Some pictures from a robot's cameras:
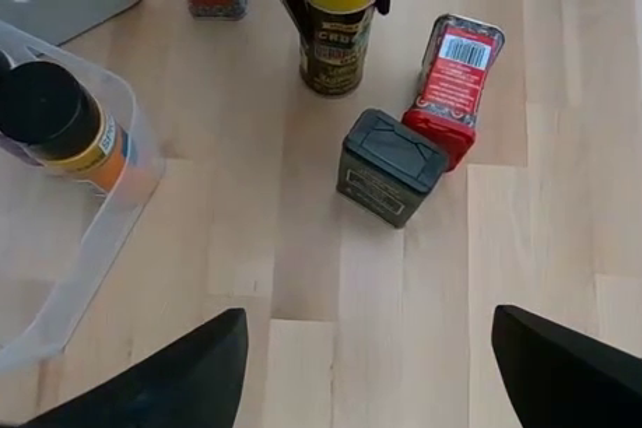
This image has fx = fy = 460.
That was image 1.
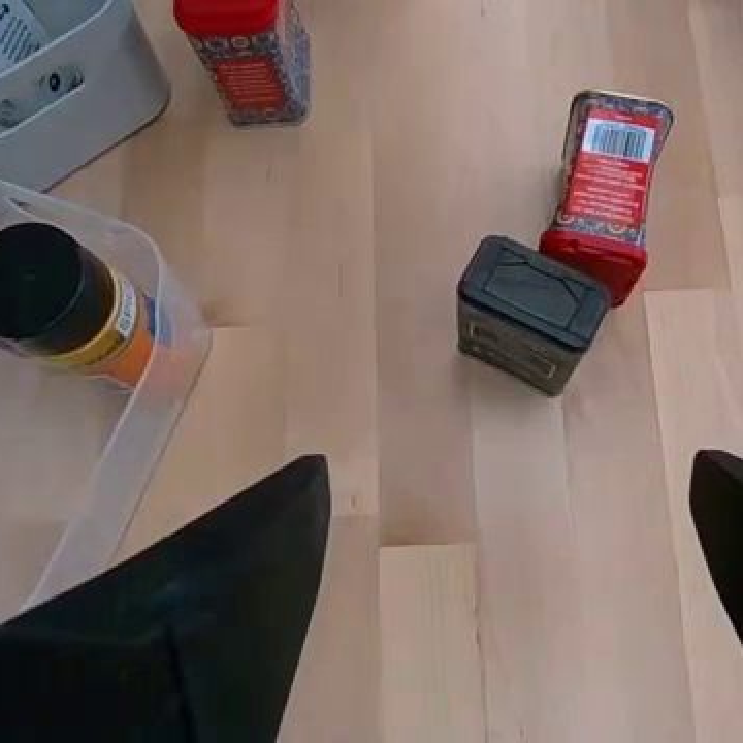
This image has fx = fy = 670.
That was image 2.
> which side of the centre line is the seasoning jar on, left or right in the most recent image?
left
